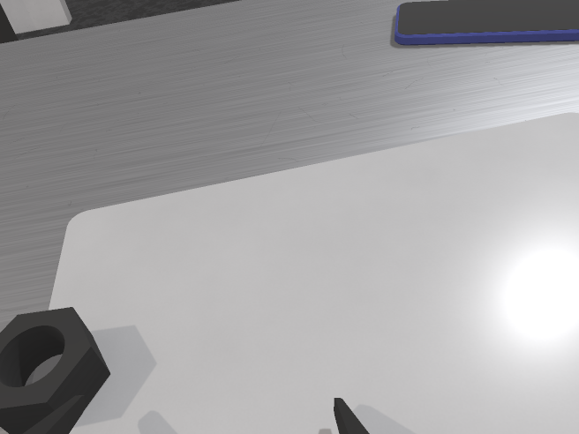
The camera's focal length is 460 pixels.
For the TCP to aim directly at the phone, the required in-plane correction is 19 centimetres right and 19 centimetres up.
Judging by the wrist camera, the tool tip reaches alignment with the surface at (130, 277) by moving up.
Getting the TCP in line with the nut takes 7 centimetres left and 0 centimetres up.
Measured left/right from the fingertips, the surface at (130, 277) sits 4 centimetres left.
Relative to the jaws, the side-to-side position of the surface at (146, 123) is 6 centimetres left.
